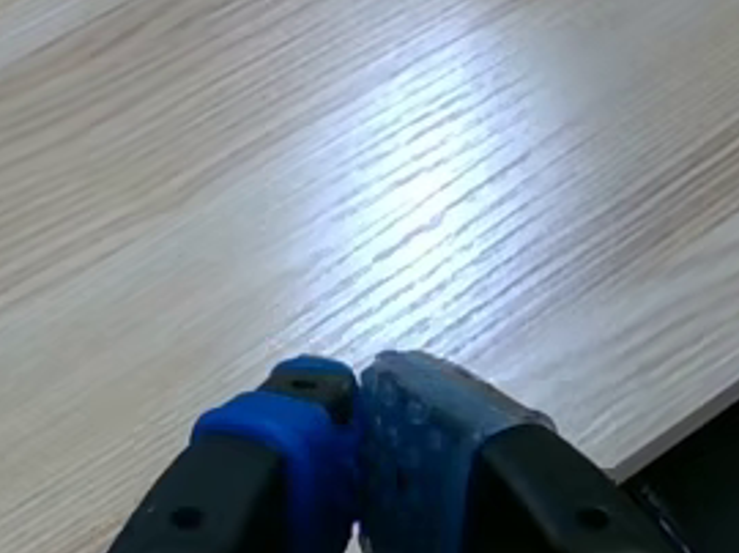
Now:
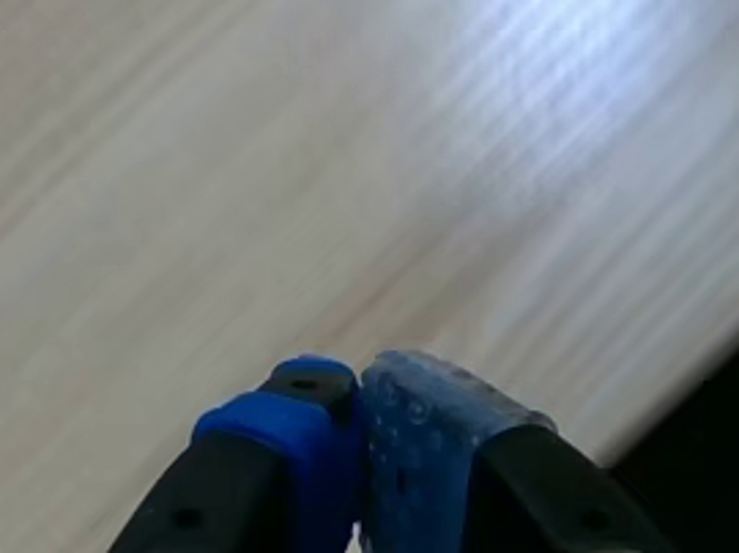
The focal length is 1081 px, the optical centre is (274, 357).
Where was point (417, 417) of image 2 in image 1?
on the gripper
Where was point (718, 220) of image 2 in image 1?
hidden
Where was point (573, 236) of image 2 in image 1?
hidden
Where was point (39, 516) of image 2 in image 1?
out of view
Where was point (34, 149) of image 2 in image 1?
out of view
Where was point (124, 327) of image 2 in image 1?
out of view
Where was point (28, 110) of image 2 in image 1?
out of view
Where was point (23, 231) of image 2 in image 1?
out of view
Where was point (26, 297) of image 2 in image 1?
out of view
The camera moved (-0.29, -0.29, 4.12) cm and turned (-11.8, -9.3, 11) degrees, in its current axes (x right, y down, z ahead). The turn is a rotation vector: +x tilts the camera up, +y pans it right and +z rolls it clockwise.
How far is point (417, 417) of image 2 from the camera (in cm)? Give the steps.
Same point in image 1: it moves with the camera, so can't triangulate
Depth by eye ≈ 11.0 cm
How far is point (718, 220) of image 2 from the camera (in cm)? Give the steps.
Same point in image 1: hidden, so can't triangulate
Depth by eye ≈ 19.1 cm
